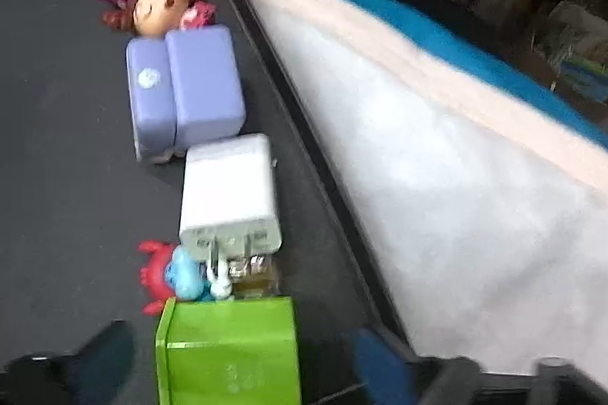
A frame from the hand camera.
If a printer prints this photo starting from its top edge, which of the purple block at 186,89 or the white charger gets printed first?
The purple block.

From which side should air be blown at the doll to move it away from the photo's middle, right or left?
Right.

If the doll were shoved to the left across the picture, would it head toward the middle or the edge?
The edge.

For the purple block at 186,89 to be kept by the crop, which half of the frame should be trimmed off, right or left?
Right.

